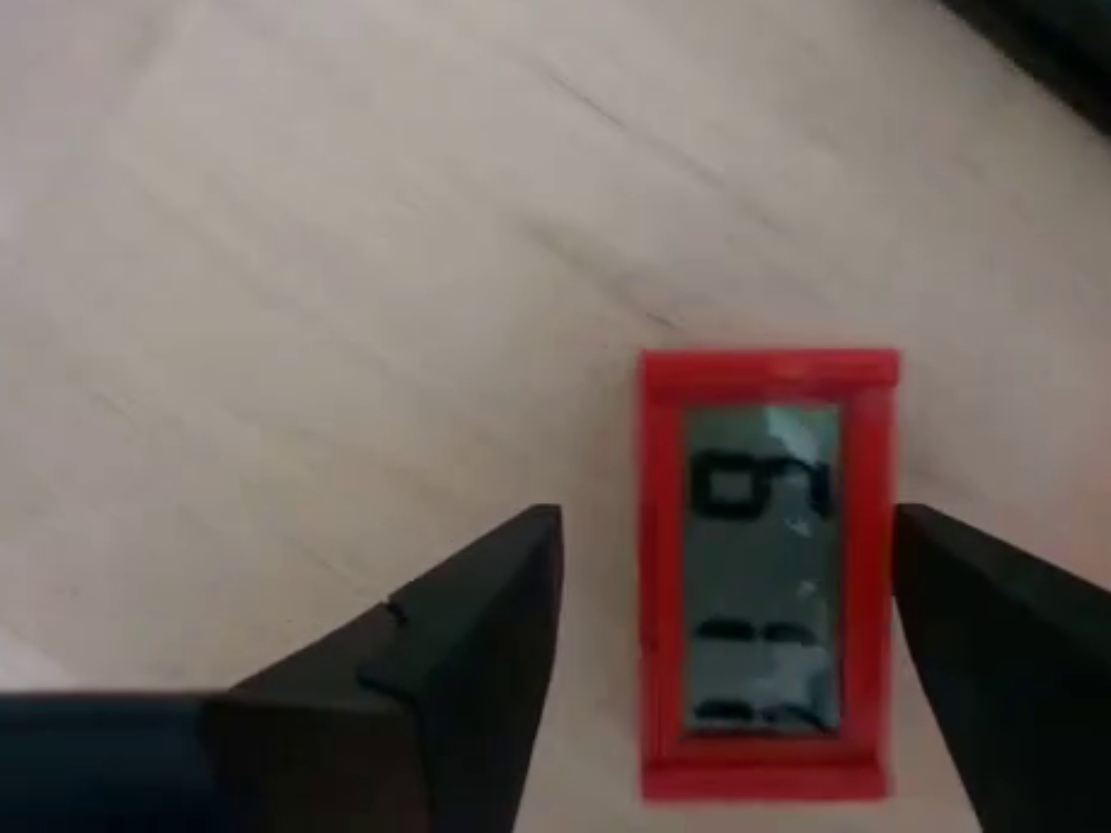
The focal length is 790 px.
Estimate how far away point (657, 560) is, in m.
0.098
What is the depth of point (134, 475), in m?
0.112
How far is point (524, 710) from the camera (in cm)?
8.7
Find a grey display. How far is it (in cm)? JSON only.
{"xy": [768, 565], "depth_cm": 9.8}
